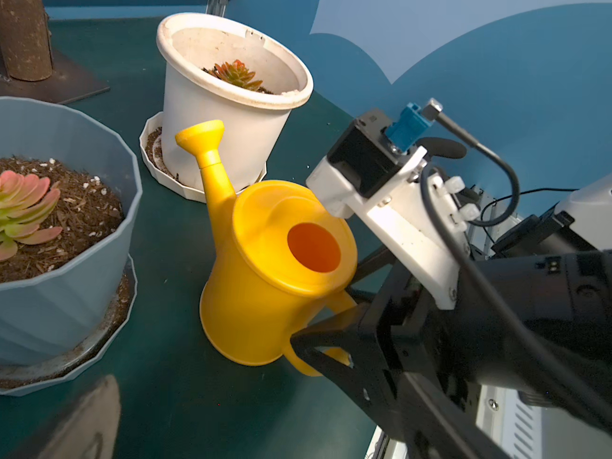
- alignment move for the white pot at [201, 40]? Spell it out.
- seven centimetres to the left, eight centimetres up
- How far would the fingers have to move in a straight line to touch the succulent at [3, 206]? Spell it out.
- eighteen centimetres
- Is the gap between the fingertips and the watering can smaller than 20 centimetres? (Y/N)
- Y
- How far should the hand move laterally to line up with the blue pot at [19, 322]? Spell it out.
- twelve centimetres to the left
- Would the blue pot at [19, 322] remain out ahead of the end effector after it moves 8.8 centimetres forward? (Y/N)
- N
